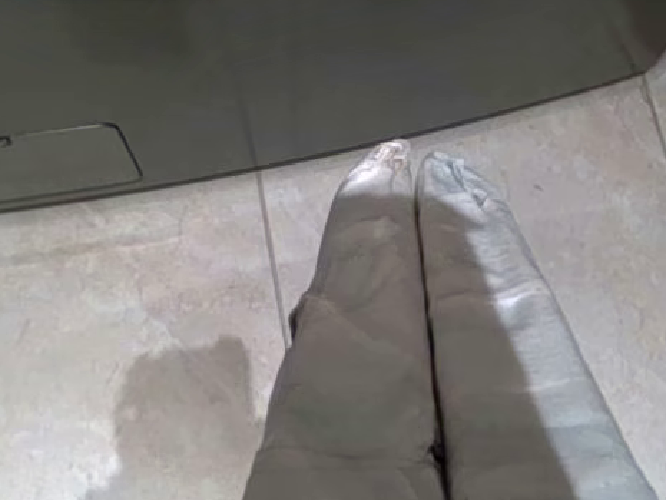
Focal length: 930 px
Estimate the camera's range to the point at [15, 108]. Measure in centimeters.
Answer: I'd estimate 56.6 cm.
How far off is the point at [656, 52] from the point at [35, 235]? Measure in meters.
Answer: About 0.502 m apart.
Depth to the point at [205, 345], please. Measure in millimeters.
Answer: 720 mm.
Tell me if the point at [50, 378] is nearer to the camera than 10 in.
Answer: No.
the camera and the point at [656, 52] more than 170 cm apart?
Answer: No.
